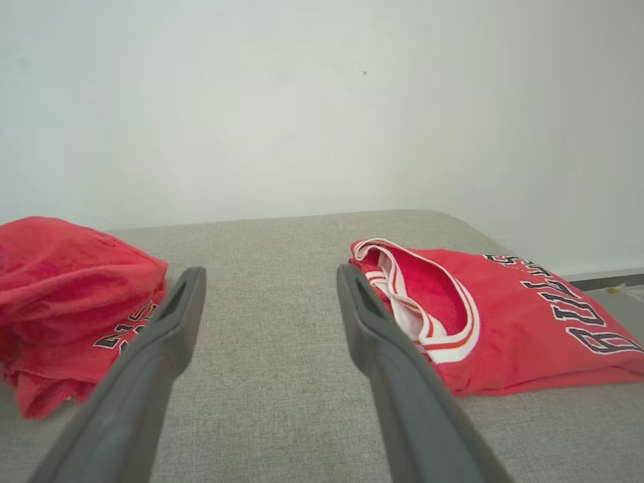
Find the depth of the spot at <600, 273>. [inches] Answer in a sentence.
The z-distance from the camera to the spot at <600, 273> is 35.6 in.

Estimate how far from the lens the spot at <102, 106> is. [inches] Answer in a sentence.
From where the picture was taken, the spot at <102, 106> is about 20.7 in away.

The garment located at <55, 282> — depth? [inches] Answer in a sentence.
The distance from the camera to the garment located at <55, 282> is 7.4 in.

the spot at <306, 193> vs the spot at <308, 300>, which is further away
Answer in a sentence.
Comparing the spot at <308, 300> and the spot at <306, 193>, the more distant object is the spot at <306, 193>.

